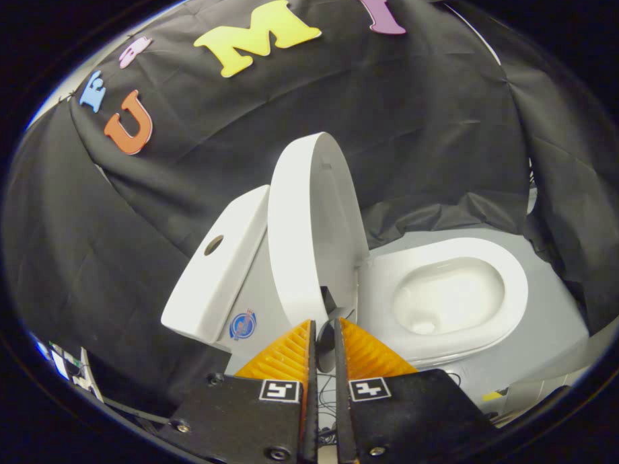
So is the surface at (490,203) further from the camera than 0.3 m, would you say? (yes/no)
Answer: yes
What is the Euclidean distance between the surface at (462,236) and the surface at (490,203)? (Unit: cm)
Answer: 25.1 cm
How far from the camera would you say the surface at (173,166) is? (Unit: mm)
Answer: 741 mm
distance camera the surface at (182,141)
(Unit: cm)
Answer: 68.1 cm
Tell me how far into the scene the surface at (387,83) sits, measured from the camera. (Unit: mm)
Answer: 553 mm
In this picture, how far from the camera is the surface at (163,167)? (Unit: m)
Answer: 0.731 m
